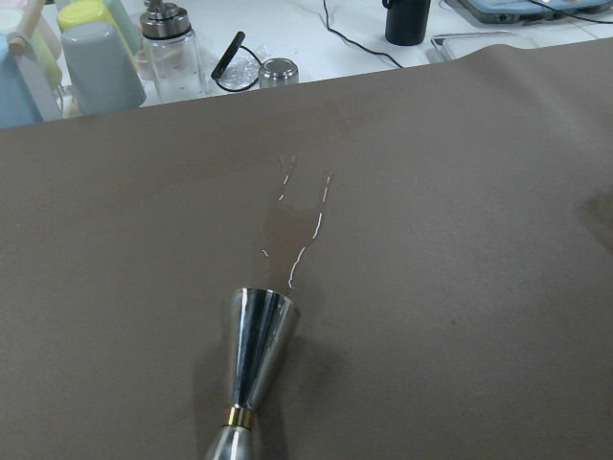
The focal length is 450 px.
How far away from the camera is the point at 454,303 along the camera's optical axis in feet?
0.950

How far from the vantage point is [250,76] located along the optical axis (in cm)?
70.1

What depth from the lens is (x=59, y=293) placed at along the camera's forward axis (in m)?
0.302

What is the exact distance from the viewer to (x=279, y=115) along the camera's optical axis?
44.5cm

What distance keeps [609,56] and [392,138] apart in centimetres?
31.5

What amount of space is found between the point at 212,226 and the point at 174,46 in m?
0.246

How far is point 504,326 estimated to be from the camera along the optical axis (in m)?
0.277

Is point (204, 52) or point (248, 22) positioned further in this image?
point (248, 22)

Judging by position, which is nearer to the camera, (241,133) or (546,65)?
(241,133)

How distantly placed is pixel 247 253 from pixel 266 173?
0.090 meters

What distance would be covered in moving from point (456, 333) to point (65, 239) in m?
0.287

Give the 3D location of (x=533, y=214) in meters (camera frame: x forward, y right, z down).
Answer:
(0.343, 0.174, -0.014)

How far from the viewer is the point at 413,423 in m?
0.239

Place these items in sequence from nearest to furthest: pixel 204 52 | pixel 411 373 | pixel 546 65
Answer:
1. pixel 411 373
2. pixel 546 65
3. pixel 204 52

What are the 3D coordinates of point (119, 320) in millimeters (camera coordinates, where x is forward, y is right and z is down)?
(286, -121, 56)

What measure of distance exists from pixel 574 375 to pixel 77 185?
1.280 feet

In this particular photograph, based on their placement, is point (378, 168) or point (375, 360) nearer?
point (375, 360)

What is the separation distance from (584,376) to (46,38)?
64.4cm

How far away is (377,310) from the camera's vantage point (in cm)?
28.8

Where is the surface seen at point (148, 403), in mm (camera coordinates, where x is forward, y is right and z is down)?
(249, -88, 96)

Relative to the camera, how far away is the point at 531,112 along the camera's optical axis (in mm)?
439

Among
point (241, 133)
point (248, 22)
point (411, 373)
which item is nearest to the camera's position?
point (411, 373)

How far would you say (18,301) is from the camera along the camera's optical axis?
11.75 inches
